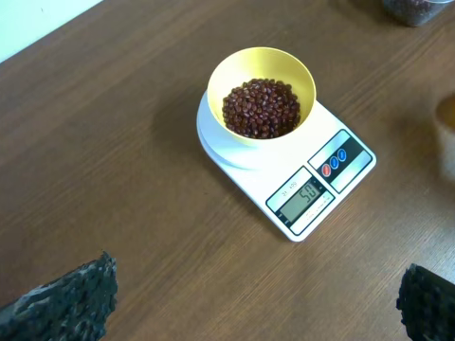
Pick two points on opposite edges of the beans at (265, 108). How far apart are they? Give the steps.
Physical size: about 9.5 cm
Opposite edges: (222, 108), (300, 108)
Apparent size = 300 - 222 = 78 px
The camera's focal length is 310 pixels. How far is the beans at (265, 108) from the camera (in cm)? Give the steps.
Distance = focal length * physical size / apparent size = 310 * 9.5 / 78 = 37.8 cm
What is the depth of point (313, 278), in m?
0.356
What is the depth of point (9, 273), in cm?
35.5
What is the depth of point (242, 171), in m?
0.373
